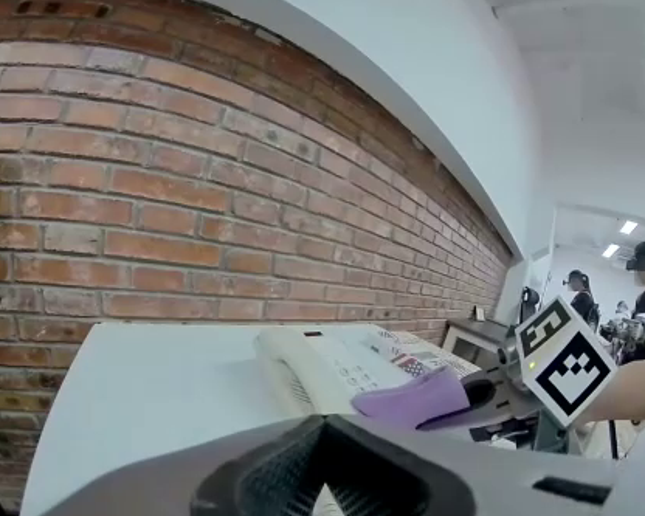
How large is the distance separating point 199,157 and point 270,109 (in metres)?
0.20

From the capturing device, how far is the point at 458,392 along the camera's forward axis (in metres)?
0.19

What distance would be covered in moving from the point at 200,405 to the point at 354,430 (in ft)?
0.81

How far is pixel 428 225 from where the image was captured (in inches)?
38.05

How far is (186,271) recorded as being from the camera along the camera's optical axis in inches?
17.73

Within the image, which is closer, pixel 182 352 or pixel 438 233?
pixel 182 352

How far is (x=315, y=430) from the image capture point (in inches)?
3.33

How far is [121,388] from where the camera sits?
0.695ft

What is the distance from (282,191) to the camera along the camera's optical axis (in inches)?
22.01

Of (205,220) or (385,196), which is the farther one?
(385,196)

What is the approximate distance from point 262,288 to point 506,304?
2590 mm

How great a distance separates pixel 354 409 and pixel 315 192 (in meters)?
0.52

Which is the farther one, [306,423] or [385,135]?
[385,135]

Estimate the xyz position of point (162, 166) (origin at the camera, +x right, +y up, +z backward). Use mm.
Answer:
(-304, 187, -399)

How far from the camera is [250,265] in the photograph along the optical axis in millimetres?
534

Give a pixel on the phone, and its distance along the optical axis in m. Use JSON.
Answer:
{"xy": [341, 360], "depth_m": 0.334}

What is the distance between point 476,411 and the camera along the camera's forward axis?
167 millimetres

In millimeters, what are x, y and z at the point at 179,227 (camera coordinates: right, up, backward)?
(-285, 70, -433)
